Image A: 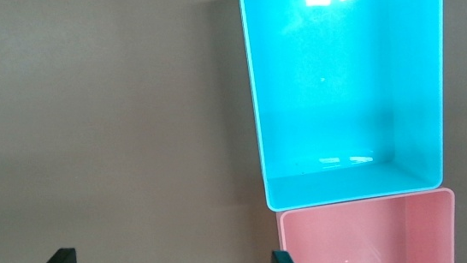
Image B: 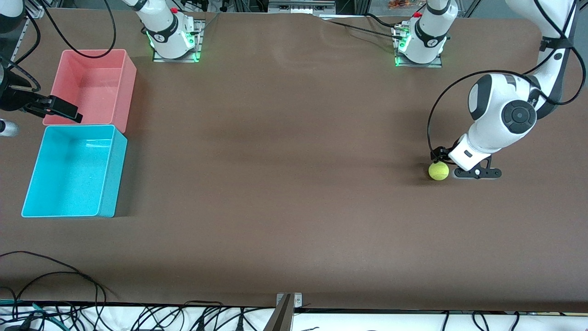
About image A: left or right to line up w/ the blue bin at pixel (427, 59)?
right
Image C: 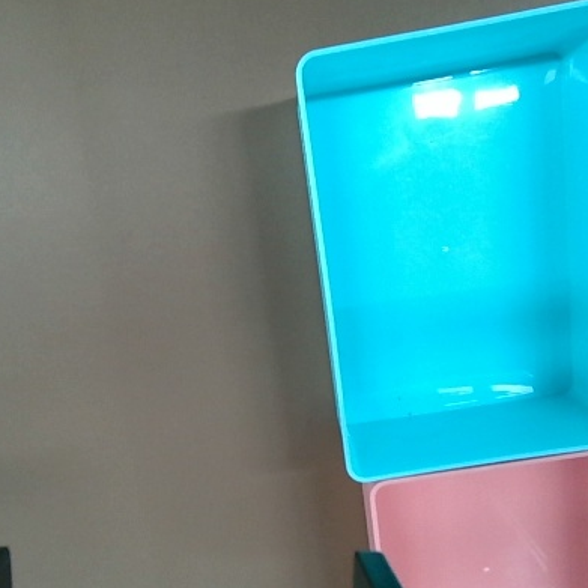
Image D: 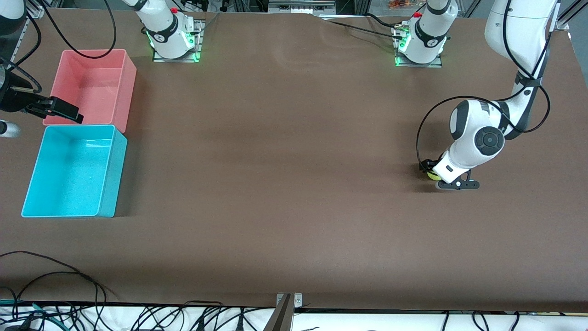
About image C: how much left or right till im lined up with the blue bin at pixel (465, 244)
right by 22.6 cm
